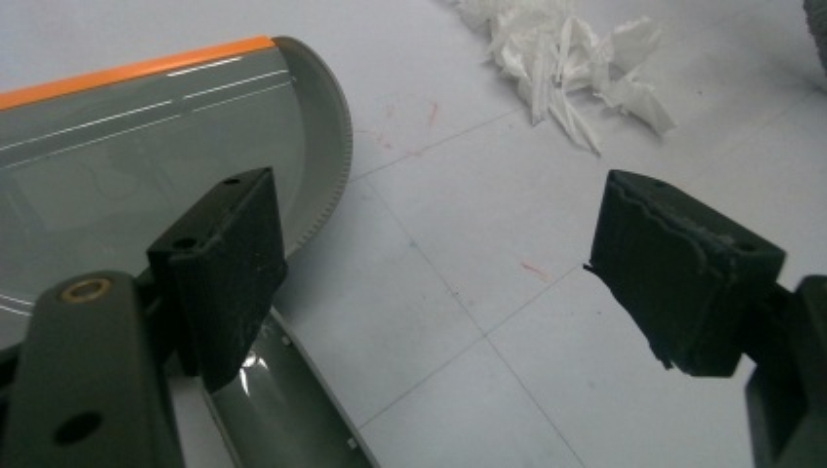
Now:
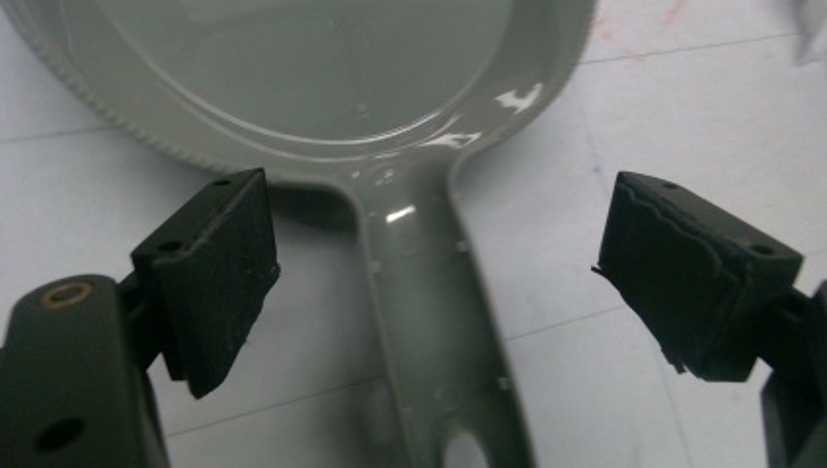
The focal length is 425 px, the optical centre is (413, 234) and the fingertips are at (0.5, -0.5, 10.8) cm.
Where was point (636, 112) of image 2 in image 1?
[429, 191]
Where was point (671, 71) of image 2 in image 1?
[445, 155]
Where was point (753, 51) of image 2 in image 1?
[499, 126]
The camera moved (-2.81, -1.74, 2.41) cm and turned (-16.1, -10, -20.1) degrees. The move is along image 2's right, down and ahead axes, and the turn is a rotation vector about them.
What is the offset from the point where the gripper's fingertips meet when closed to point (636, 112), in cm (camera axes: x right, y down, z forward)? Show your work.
Same point in image 1: (429, 191)
Lens distortion: small
With the camera's turn undone = (429, 191) rotated by (16.1, 10, 20.1) degrees = (545, 86)
Disparity in x = 545 - 636 = -91 px
Pixels from centre = 545 - 413 = 132 px
Depth = (focal length * move right - pixels from centre * move ahead) / disparity = (425 * (-2.81) - 132 * 2.41) / (-91) = (-1194.25 - 318.12) / (-91) = -1512.37 / (-91) = 16.6 cm
Right of the camera = (x - centre x) * depth / focal length = (636 - 413) * 16.6 / 425 = 8.7 cm
Down from the camera = (y - centre y) * depth / focal length = (112 - 234) * 16.6 / 425 = -4.8 cm
Offset = (right, down, depth) - fingertips = (8.7, -4.8, 16.6) - (0.5, -0.5, 10.8) = (8.2, -4.3, 5.8) cm
Between the fingers? no
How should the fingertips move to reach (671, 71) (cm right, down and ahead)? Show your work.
Same point in image 1: (445, 155)
Lens distortion: small
With the camera's turn undone = (445, 155) rotated by (16.1, 10, 20.1) degrees = (579, 51)
Disparity in x = 579 - 671 = -92 px
Pixels from centre = 579 - 413 = 166 px
Depth = (focal length * move right - pixels from centre * move ahead) / disparity = (425 * (-2.81) - 166 * 2.41) / (-92) = (-1194.25 - 400.06) / (-92) = -1594.31 / (-92) = 17.3 cm
Right of the camera = (x - centre x) * depth / focal length = (671 - 413) * 17.3 / 425 = 10.5 cm
Down from the camera = (y - centre y) * depth / focal length = (71 - 234) * 17.3 / 425 = -6.6 cm
Offset = (right, down, depth) - fingertips = (10.5, -6.6, 17.3) - (0.5, -0.5, 10.8) = (10.0, -6.1, 6.5) cm
Between the fingers? no
